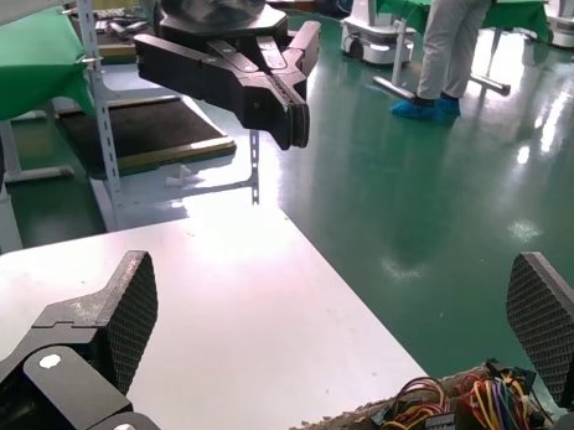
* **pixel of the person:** <461, 5>
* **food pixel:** no food in view
